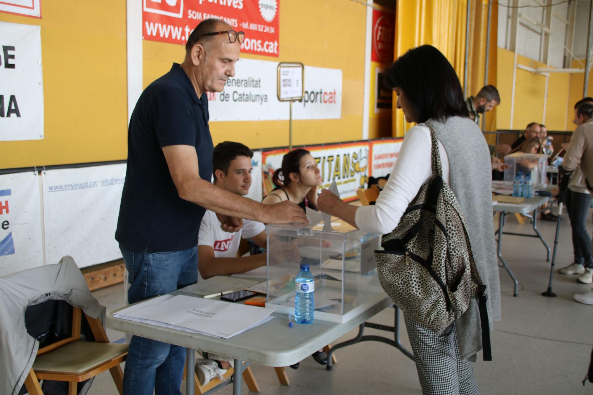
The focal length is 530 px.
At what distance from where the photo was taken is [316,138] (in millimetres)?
7145

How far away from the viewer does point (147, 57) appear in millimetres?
4699

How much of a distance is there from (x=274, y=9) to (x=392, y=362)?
14.7 feet

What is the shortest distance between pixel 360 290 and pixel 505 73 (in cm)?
1058

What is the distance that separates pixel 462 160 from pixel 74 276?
4.97ft

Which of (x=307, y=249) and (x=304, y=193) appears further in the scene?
(x=304, y=193)

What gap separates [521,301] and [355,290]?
2878mm

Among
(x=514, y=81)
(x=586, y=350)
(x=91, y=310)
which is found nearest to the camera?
(x=91, y=310)

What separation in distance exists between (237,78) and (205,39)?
12.7 feet

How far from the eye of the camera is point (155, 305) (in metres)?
1.74

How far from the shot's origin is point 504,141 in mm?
9883

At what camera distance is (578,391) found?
2.70 m

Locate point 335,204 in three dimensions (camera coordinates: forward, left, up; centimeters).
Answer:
(172, -12, -2)

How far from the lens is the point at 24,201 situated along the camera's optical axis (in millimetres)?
3539

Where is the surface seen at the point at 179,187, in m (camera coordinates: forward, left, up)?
(1.69, 0.37, 0.03)

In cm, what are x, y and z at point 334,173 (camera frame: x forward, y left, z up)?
(675, -49, 30)

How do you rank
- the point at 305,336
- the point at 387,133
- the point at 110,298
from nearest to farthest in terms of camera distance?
the point at 305,336
the point at 110,298
the point at 387,133

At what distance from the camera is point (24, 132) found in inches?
149

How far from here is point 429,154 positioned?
160 centimetres

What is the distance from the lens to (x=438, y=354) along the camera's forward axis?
1711 mm

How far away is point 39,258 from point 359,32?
5.74 meters

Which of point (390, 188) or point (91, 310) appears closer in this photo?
point (390, 188)

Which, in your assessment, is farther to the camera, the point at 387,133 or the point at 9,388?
the point at 387,133
